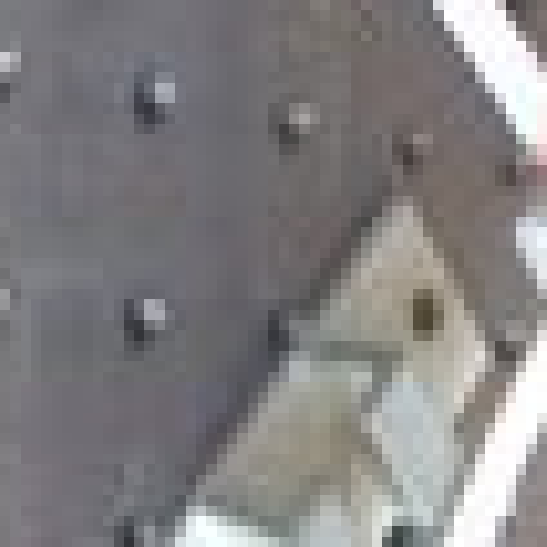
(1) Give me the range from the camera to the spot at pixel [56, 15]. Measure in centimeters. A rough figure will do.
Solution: 15 cm from the camera.
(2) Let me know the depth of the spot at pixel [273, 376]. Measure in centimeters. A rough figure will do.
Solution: I'd estimate 17 cm.
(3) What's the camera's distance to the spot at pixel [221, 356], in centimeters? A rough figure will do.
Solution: That's 16 cm.
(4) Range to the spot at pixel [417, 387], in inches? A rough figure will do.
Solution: 6 in from the camera.
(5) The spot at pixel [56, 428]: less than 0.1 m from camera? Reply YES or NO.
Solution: NO
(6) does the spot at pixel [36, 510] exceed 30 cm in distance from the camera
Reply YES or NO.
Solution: NO
